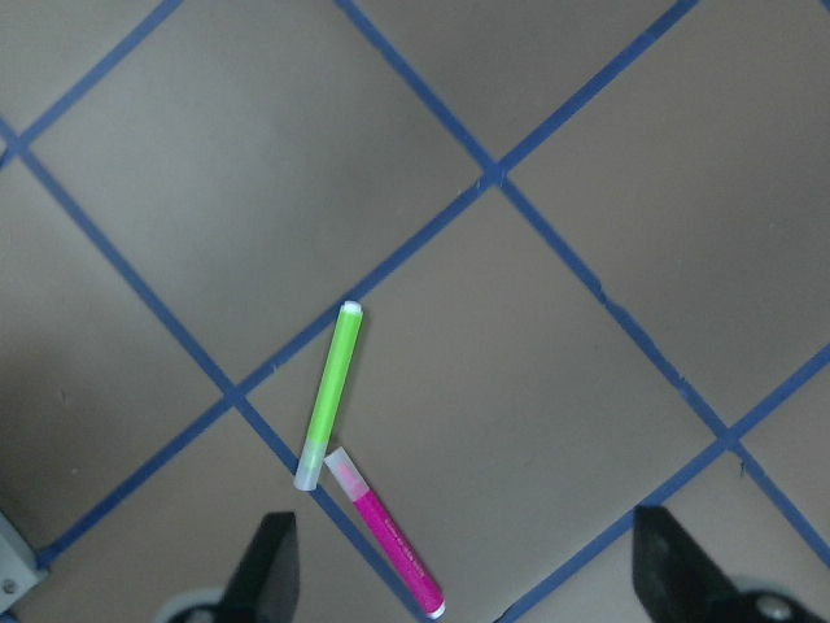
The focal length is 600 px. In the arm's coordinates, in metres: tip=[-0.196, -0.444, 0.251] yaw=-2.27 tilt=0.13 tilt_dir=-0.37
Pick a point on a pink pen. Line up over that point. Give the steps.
Pink pen: at (384, 528)
Where the gripper would land: (453, 400)
Gap right in the image ≈ -0.048 m
Gap up in the image ≈ -0.086 m
Image right, in the arm's axes = (cos(yaw), sin(yaw)) = (cos(-2.27), sin(-2.27)) = (-0.644, -0.765)
Image up, in the arm's axes = (-sin(yaw), cos(yaw)) = (0.765, -0.644)
Move = gap right × image right + gap up × image up = -0.048 × (-0.644, -0.765) + (-0.086) × (0.765, -0.644) = (-0.035, 0.092) m
Target = tip + move = (-0.196, -0.444) + (-0.035, 0.092) = (-0.231, -0.352) m
Distance to move = √((-0.035)² + 0.092²) = 0.098 m
Lined up to begin with (within 0.02 m)? 0.098 ≥ 0.02, so no
